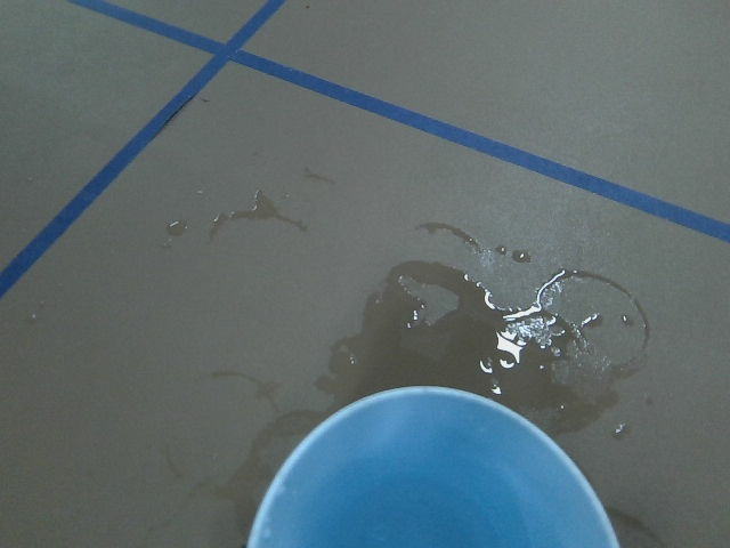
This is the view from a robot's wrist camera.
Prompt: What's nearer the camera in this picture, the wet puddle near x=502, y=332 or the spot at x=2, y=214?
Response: wet puddle near x=502, y=332

